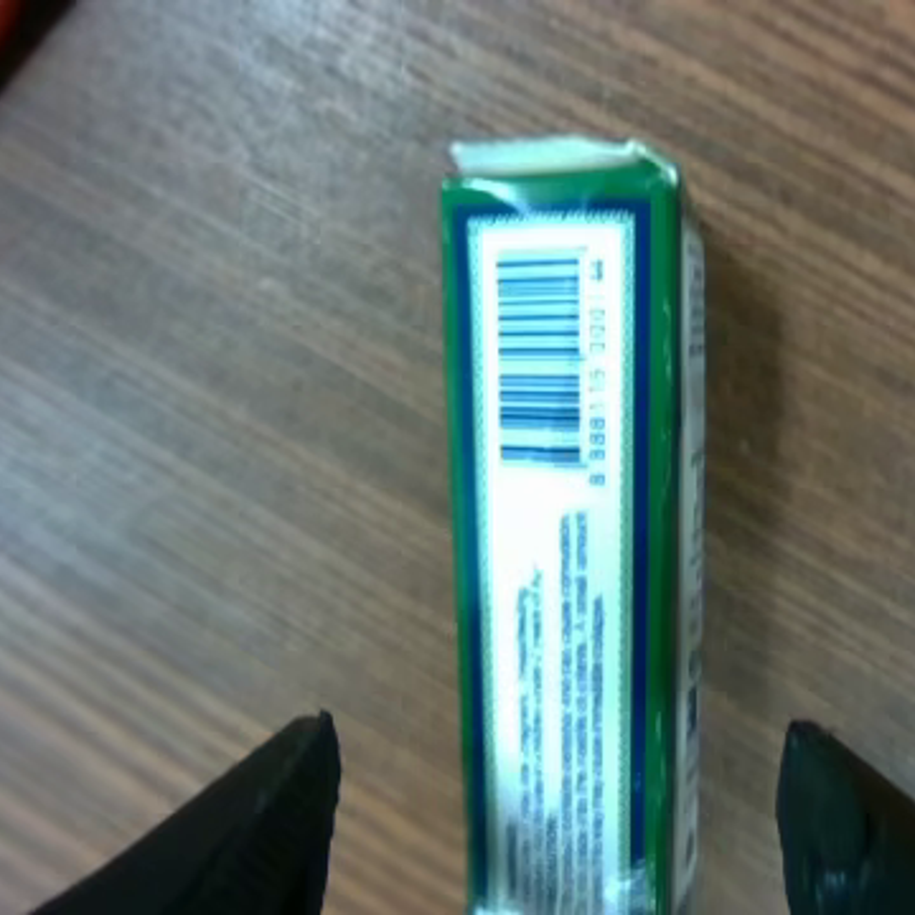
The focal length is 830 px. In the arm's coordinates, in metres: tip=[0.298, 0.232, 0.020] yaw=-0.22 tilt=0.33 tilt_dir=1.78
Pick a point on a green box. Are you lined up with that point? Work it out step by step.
Green box: at (565, 560)
Going straight down, the gripper lands at: (554, 757)
Offset right in the picture ~ 0.001 m
Offset up in the picture ~ 0.025 m
Picture right, in the arm's axes = (cos(yaw), sin(yaw)) = (cos(-0.22), sin(-0.22)) = (0.976, -0.218)
Picture up, in the arm's axes = (-sin(yaw), cos(yaw)) = (0.218, 0.976)
Move = offset right * picture right + offset up * picture up = 0.001 * (0.976, -0.218) + 0.025 * (0.218, 0.976) = (0.006, 0.024) m
New position = tip + move = (0.298, 0.232) + (0.006, 0.024) = (0.304, 0.256) m
Length of the move = sqrt(0.006**2 + 0.024**2) = 0.025 m
Lined up (within 0.02 m)? 0.025 >= 0.02, so no
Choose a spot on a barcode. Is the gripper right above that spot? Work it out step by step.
Barcode: at (545, 357)
Going straight down, the gripper lands at: (554, 757)
Offset right in the picture ~ -0.001 m
Offset up in the picture ~ 0.046 m
Picture right, in the arm's axes = (cos(yaw), sin(yaw)) = (cos(-0.22), sin(-0.22)) = (0.976, -0.218)
Picture up, in the arm's axes = (-sin(yaw), cos(yaw)) = (0.218, 0.976)
Move = offset right * picture right + offset up * picture up = -0.001 * (0.976, -0.218) + 0.046 * (0.218, 0.976) = (0.009, 0.045) m
New position = tip + move = (0.298, 0.232) + (0.009, 0.045) = (0.307, 0.277) m
Length of the move = sqrt(0.009**2 + 0.045**2) = 0.046 m
Lined up (within 0.02 m)? 0.046 >= 0.02, so no
